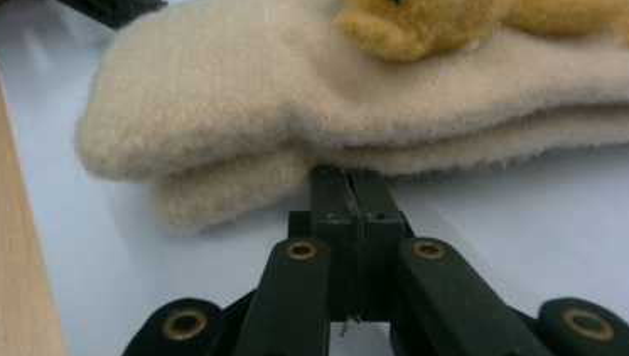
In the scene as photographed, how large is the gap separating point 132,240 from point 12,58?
0.13 m

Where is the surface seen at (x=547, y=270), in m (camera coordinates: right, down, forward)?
(0.065, 0.026, 0.102)

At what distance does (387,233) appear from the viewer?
7.4 cm

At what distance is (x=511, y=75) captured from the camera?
88mm

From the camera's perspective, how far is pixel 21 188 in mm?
141

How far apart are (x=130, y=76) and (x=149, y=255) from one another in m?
0.06

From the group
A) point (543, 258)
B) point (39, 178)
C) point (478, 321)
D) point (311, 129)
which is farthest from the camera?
point (39, 178)

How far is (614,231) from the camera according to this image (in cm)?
10.9

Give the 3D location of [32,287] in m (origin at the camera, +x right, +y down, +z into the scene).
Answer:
(-0.094, 0.037, 0.122)

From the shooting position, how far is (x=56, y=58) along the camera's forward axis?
172 millimetres

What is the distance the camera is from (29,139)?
0.15 m

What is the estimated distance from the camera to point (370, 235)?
74 millimetres

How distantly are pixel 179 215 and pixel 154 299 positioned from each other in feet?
0.11

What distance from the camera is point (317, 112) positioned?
85mm

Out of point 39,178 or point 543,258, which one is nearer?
point 543,258

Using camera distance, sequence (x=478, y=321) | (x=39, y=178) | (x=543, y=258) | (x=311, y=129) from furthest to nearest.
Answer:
1. (x=39, y=178)
2. (x=543, y=258)
3. (x=311, y=129)
4. (x=478, y=321)

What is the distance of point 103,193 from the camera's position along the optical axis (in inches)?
5.18

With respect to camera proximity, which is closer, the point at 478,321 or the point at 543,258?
the point at 478,321

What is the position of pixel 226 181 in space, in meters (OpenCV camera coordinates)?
(-0.023, 0.001, 0.096)

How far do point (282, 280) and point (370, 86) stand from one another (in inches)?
2.01

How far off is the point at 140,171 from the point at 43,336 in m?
0.07

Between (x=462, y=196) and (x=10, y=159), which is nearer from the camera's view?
(x=462, y=196)

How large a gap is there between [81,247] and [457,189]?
0.396 feet
